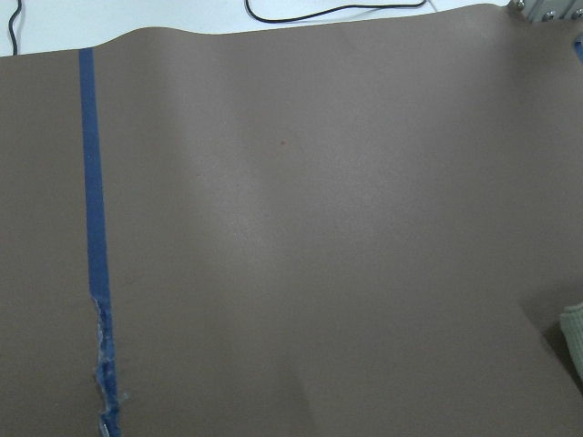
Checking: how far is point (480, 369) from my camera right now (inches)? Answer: Somewhere near 8.6 in.
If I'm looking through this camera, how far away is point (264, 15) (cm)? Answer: Estimated at 52.4 cm.
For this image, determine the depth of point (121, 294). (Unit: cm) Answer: The camera is 22.4 cm from point (121, 294).
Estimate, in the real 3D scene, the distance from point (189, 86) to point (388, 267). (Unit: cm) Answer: About 18.8 cm.
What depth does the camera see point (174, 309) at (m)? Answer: Roughly 0.223 m from the viewpoint.
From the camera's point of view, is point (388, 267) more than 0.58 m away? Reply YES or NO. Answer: NO
